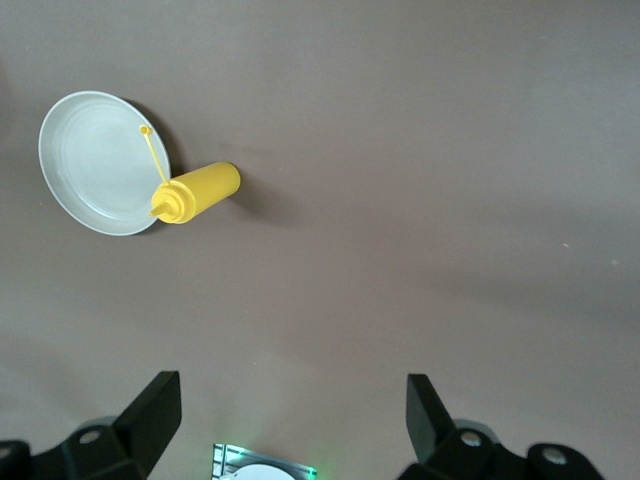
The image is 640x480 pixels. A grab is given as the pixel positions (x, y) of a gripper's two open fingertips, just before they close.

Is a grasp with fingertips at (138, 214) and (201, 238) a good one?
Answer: No

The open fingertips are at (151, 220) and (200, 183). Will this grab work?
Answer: Yes

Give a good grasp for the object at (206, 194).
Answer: [[151, 165], [199, 235]]

